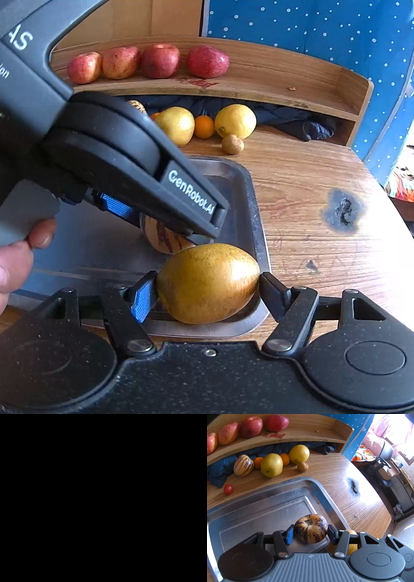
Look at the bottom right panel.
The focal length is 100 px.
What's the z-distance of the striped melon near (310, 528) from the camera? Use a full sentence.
The striped melon near (310, 528) has a depth from the camera of 123 mm.

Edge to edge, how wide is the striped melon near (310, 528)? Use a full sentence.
The span of the striped melon near (310, 528) from edge to edge is 45 mm.

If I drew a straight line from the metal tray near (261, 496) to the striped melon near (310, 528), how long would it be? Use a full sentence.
The straight-line distance between the metal tray near (261, 496) and the striped melon near (310, 528) is 122 mm.

